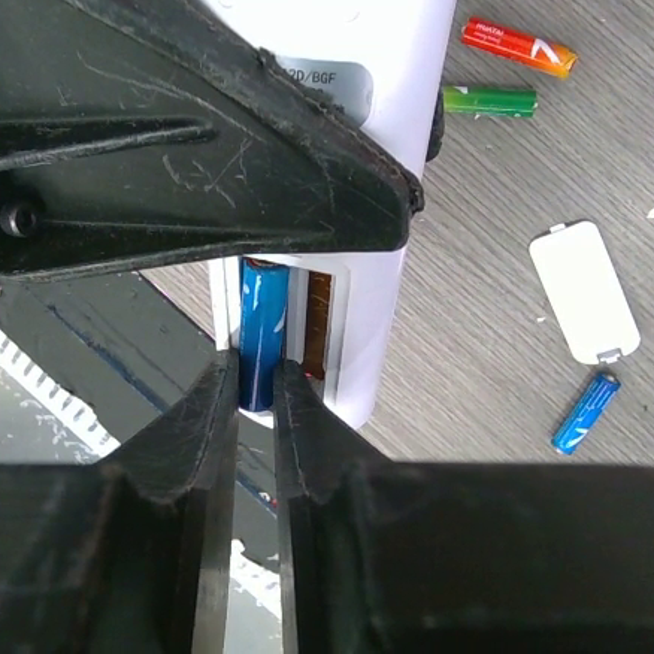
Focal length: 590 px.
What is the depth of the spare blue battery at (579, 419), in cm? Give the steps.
Actual size ~ 4.3 cm
Edges: (558, 451), (612, 373)
Size in the image = sqrt((612 - 558)**2 + (451 - 373)**2) = 95 px
Distance = focal length * actual size / size in the image = 590 * 4.3 / 95 = 26.7 cm
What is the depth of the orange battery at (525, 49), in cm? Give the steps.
Actual size ~ 4.2 cm
Edges: (464, 29), (573, 65)
Size in the image = sqrt((573 - 464)**2 + (65 - 29)**2) = 115 px
Distance = focal length * actual size / size in the image = 590 * 4.2 / 115 = 21.5 cm
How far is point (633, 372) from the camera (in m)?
0.255
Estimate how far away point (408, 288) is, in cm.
27.5
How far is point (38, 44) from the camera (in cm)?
9.0
